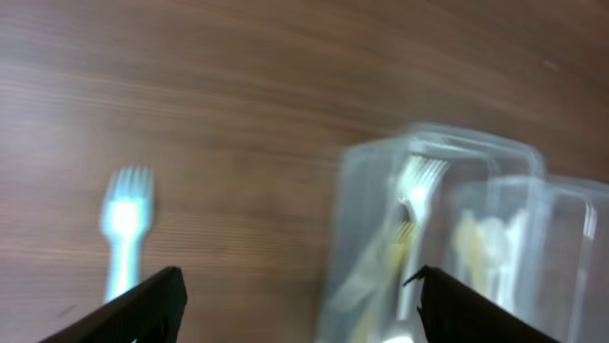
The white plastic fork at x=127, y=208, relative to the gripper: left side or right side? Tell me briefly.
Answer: From what I can see, left.
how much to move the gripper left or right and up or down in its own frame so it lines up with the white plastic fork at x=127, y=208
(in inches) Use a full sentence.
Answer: Move the gripper 5.2 inches to the left and 2.1 inches down.
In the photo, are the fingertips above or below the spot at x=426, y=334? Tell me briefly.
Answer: In the photo, the fingertips are above the spot at x=426, y=334.
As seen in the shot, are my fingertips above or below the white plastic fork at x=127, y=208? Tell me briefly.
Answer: The fingertips appear below the white plastic fork at x=127, y=208 in the shot.
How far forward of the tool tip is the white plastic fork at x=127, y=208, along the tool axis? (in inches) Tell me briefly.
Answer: Close to 4.9 inches.
